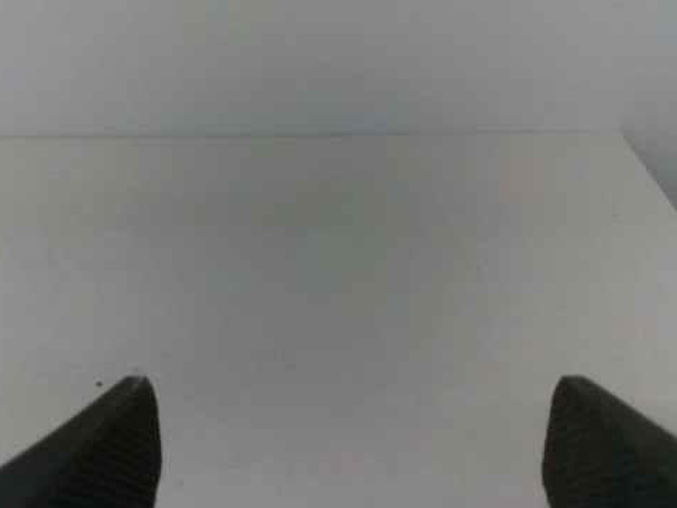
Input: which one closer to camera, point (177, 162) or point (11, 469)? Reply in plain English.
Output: point (11, 469)
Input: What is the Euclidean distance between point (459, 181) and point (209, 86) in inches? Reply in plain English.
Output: About 10.2 inches apart.
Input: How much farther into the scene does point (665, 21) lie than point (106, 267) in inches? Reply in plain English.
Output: About 5.1 inches.
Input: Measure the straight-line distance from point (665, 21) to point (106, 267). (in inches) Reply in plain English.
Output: My estimate is 20.1 inches.
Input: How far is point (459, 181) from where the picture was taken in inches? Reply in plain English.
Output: It's roughly 21.5 inches from the lens.
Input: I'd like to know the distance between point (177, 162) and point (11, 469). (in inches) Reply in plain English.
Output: The distance is about 21.1 inches.
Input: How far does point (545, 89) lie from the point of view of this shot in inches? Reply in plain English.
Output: I'd estimate 24.0 inches.
